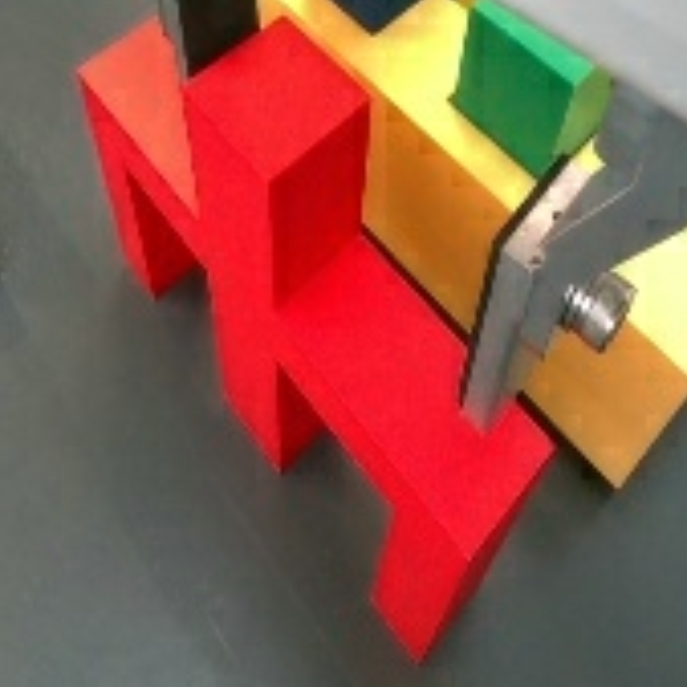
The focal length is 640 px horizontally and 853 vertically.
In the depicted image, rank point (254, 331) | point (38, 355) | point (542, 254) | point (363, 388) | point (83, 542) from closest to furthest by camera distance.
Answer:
point (542, 254)
point (363, 388)
point (254, 331)
point (83, 542)
point (38, 355)

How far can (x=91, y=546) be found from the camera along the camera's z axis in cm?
19.4

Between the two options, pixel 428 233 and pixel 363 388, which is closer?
pixel 363 388

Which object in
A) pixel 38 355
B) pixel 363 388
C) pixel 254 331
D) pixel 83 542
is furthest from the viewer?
pixel 38 355

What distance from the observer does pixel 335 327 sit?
15.4 centimetres

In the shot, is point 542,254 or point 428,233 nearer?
point 542,254

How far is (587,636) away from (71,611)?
157 mm

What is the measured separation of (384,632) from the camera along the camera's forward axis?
0.620 feet

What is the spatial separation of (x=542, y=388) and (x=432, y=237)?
53 mm

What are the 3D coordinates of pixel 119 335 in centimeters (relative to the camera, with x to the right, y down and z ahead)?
(-8.2, -0.2, 23.0)

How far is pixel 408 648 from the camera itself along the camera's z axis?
0.19 metres

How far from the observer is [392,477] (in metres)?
0.14

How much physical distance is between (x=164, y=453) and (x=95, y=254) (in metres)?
0.07

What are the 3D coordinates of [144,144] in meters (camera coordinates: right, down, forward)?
(-0.056, -0.042, 0.177)

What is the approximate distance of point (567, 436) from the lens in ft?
0.70

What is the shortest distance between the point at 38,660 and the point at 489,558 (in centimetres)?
13.2

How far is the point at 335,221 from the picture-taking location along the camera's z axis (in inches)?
6.10

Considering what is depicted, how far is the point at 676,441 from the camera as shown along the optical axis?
0.733 ft

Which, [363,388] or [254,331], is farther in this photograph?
[254,331]

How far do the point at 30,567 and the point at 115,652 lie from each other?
0.04m

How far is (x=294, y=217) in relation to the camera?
0.464 feet

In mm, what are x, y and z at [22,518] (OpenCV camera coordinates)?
(-104, 42, 197)

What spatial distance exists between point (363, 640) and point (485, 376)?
0.08 meters
